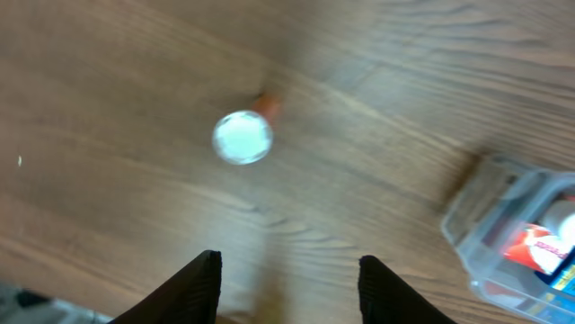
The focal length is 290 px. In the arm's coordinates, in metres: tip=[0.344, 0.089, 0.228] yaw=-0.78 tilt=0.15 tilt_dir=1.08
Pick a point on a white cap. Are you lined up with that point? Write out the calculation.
White cap: at (243, 130)
Spot straight below the gripper: (296, 127)
Offset right in the picture ~ -0.032 m
Offset up in the picture ~ 0.025 m
Picture right, in the arm's axes = (cos(yaw), sin(yaw)) = (cos(-0.78), sin(-0.78)) = (0.711, -0.703)
Picture up, in the arm's axes = (-sin(yaw), cos(yaw)) = (0.703, 0.711)
Move = offset right * picture right + offset up * picture up = -0.032 * (0.711, -0.703) + 0.025 * (0.703, 0.711) = (-0.005, 0.040) m
Target = tip + move = (0.344, 0.089) + (-0.005, 0.040) = (0.339, 0.129) m
Distance to move = sqrt((-0.005)**2 + 0.040**2) = 0.040 m
Lined up (within 0.02 m)? 0.040 >= 0.02, so no
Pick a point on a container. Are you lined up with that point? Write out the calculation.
Container: at (508, 194)
Spot straight below the gripper: (296, 127)
Offset right in the picture ~ 0.191 m
Offset up in the picture ~ -0.044 m
Picture right, in the arm's axes = (cos(yaw), sin(yaw)) = (cos(-0.78), sin(-0.78)) = (0.711, -0.703)
Picture up, in the arm's axes = (-sin(yaw), cos(yaw)) = (0.703, 0.711)
Move = offset right * picture right + offset up * picture up = 0.191 * (0.711, -0.703) + (-0.044) * (0.703, 0.711) = (0.105, -0.166) m
Target = tip + move = (0.344, 0.089) + (0.105, -0.166) = (0.449, -0.077) m
Distance to move = sqrt(0.105**2 + (-0.166)**2) = 0.196 m
Lined up (within 0.02 m)? 0.196 >= 0.02, so no
